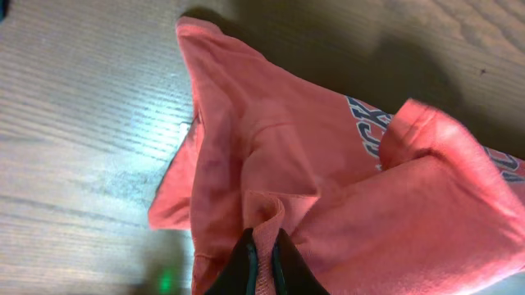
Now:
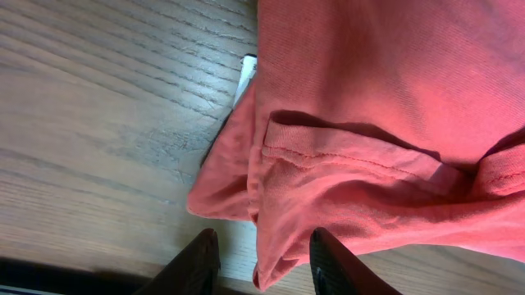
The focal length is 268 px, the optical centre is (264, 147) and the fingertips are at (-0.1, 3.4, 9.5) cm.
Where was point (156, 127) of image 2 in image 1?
[126, 170]
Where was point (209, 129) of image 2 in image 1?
[161, 169]
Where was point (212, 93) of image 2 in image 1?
[162, 145]
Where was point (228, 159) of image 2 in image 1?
[174, 186]
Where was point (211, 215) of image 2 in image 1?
[164, 225]
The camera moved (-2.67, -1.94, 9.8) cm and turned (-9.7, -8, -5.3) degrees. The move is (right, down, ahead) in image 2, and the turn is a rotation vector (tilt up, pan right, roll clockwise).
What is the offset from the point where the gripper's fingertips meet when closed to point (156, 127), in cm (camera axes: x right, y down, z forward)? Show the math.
Same point in image 1: (126, 170)
Lens distortion: small, but the shift is too small to rely on once the turn is undone
Depth by eye: about 15.9 cm
Right of the camera = (x - centre x) * depth / focal length = (156 - 264) * 15.9 / 268 = -6.4 cm
Down from the camera = (y - centre y) * depth / focal length = (127 - 147) * 15.9 / 268 = -1.2 cm
From the fingertips = (right, down, depth) - fingertips = (-6.4, -1.2, 15.9) - (-0.1, 3.4, 9.5) = (-6.3, -4.6, 6.4) cm
Between the fingers? no
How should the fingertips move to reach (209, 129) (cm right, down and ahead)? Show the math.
Same point in image 1: (161, 169)
Lens distortion: small
With the camera's turn undone = (161, 169) rotated by (9.7, 8, 5.3) degrees = (202, 116)
Shift in y = 116 - 129 = -13 px
Pixels from centre = 116 - 147 = -31 px
Depth = (focal length * move down - pixels from centre * move ahead) / shift = (268 * (-1.94) - (-31) * 9.8) / (-13) = (-519.92 - (-303.8)) / (-13) = -216.12 / (-13) = 16.6 cm
Right of the camera = (x - centre x) * depth / focal length = (209 - 264) * 16.6 / 268 = -3.4 cm
Down from the camera = (y - centre y) * depth / focal length = (129 - 147) * 16.6 / 268 = -1.1 cm
From the fingertips = (right, down, depth) - fingertips = (-3.4, -1.1, 16.6) - (-0.1, 3.4, 9.5) = (-3.3, -4.5, 7.1) cm
Between the fingers? no
